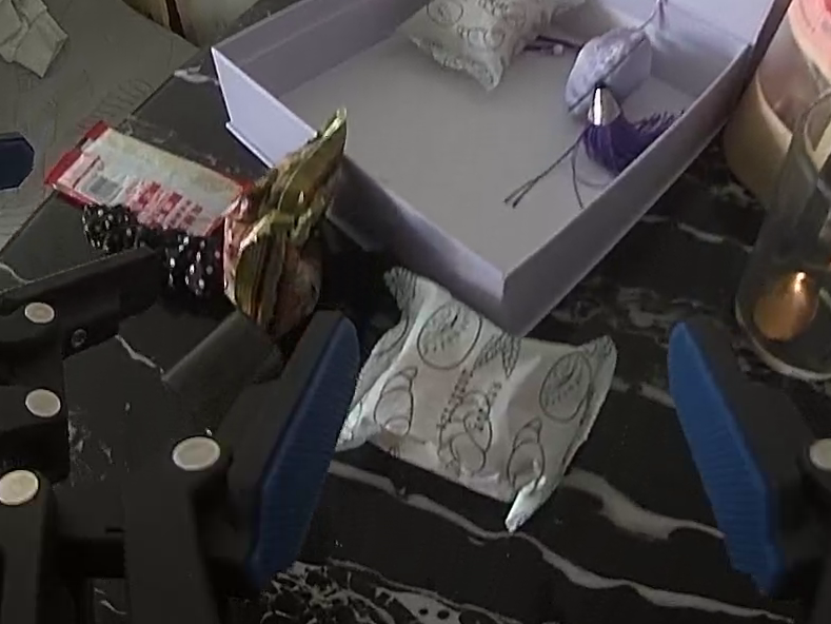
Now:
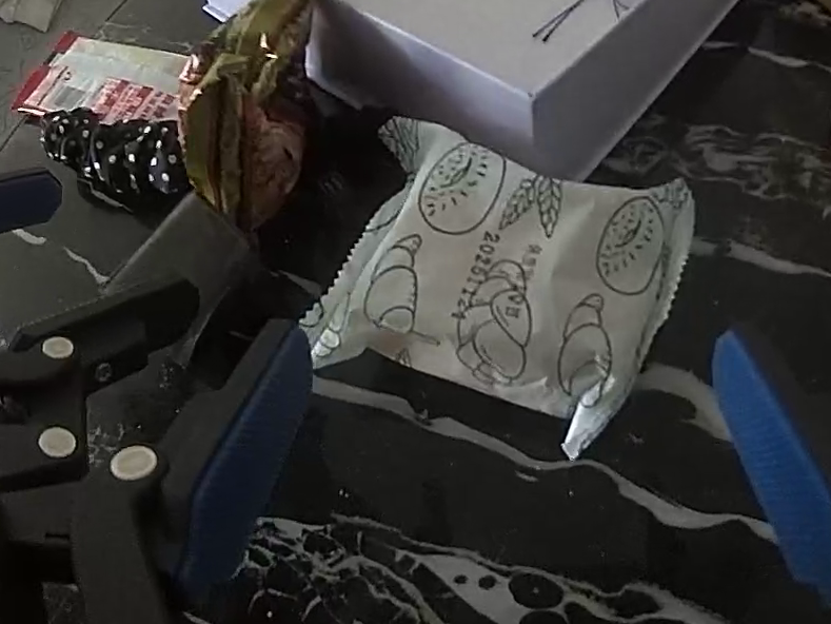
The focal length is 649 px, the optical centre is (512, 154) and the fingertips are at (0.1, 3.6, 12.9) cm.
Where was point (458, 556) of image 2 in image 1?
[423, 594]
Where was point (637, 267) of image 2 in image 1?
[568, 401]
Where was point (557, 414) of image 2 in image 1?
[503, 499]
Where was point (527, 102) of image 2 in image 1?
[501, 277]
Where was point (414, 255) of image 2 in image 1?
[412, 381]
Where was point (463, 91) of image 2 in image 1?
[452, 257]
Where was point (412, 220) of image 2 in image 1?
[411, 356]
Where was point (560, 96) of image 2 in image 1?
[527, 270]
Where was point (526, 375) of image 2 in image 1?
[484, 471]
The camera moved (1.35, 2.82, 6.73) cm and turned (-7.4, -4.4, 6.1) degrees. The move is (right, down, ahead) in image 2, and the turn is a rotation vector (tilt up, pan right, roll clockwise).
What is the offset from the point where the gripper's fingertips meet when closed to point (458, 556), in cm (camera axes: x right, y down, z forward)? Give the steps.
Same point in image 1: (423, 594)
Lens distortion: too large to triangulate
Depth by eye ~ 15.1 cm
Right of the camera ~ -1.4 cm
Down from the camera ~ 10.9 cm
From the fingertips = (right, down, depth) - fingertips = (-1.4, 10.9, 15.1) - (0.1, 3.6, 12.9) = (-1.5, 7.3, 2.2) cm
Between the fingers? no
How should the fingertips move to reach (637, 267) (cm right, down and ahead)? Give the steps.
Same point in image 1: (568, 401)
Lens distortion: too large to triangulate
Depth by eye ~ 16.4 cm
Right of the camera = (x - centre x) * depth / focal length = (637 - 512) * 16.4 / 649 = 3.2 cm
Down from the camera = (y - centre y) * depth / focal length = (267 - 154) * 16.4 / 649 = 2.9 cm
From the fingertips = (right, down, depth) - fingertips = (3.2, 2.9, 16.4) - (0.1, 3.6, 12.9) = (3.1, -0.7, 3.5) cm
Between the fingers? no
